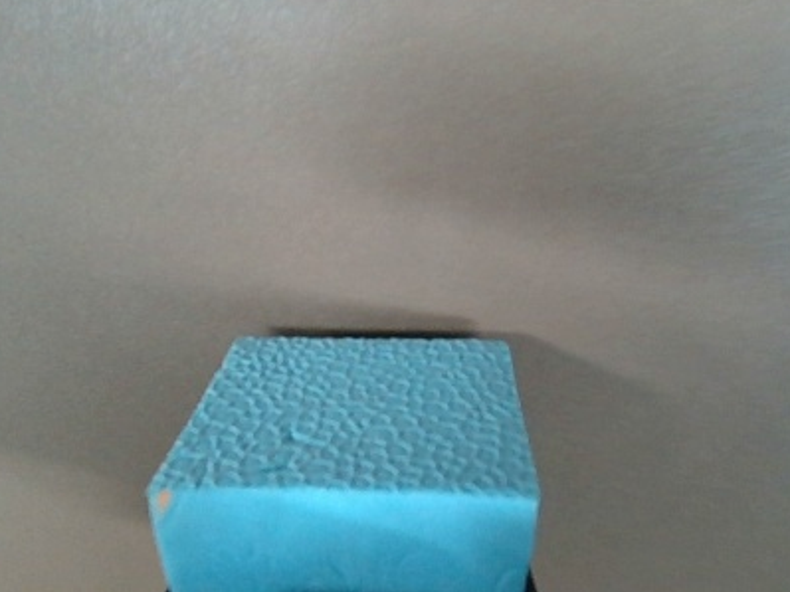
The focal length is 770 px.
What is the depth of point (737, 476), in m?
0.188
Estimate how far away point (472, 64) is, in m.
0.161
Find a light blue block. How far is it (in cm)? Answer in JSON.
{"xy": [343, 493], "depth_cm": 11.3}
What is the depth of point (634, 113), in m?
0.162
